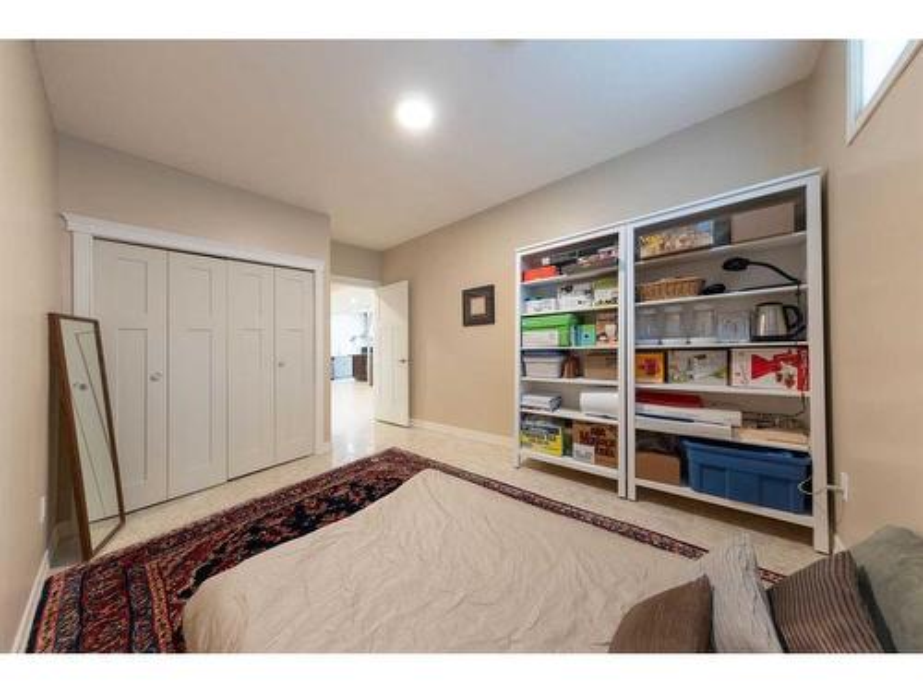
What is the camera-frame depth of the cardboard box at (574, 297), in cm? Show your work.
Edge pixels: (556, 295), (592, 295)
True span across the line of sight ≈ 29.1 cm
Span in pixels = 592 − 556 = 36 px
Focal length ≈ 340 px
Depth = focal length × true span ÷ span in pixels = 340 × 29.1 ÷ 36 = 274.8 cm
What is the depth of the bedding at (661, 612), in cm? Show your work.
Edge pixels: (608, 646), (713, 646)
True span across the line of sight ≈ 20.4 cm
Span in pixels = 713 − 608 = 105 px
Depth = focal length × true span ÷ span in pixels = 340 × 20.4 ÷ 105 = 66.1 cm
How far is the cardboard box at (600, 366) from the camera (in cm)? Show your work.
Edge pixels: (583, 366), (617, 366)
True span across the line of sight ≈ 26.3 cm
Span in pixels = 617 − 583 = 34 px
Depth = focal length × true span ÷ span in pixels = 340 × 26.3 ÷ 34 = 263.0 cm
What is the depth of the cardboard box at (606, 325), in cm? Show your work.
Edge pixels: (606, 311), (606, 344)
True span across the line of sight ≈ 25.2 cm
Span in pixels = 344 − 311 = 33 px
Depth = focal length × true span ÷ span in pixels = 340 × 25.2 ÷ 33 = 259.6 cm
